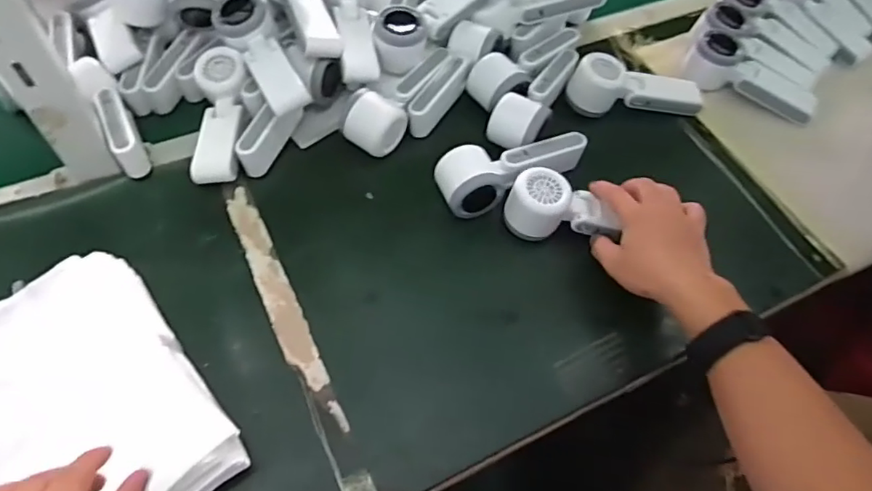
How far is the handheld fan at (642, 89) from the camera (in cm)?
66.9
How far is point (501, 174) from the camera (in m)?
0.569
